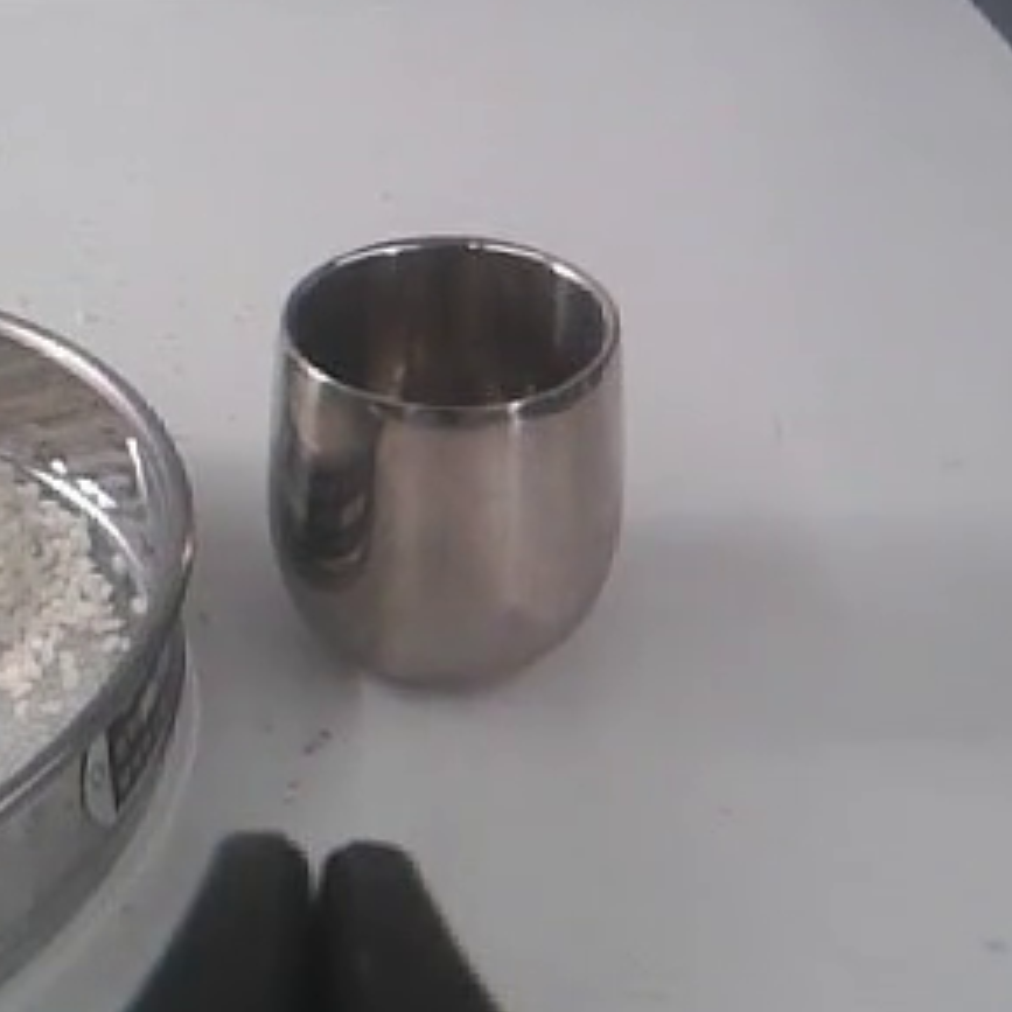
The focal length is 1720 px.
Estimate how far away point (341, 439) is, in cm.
33.0
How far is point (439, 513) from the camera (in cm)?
33.1
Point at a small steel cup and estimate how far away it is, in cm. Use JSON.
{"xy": [446, 421], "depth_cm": 31.9}
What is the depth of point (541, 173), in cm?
56.3
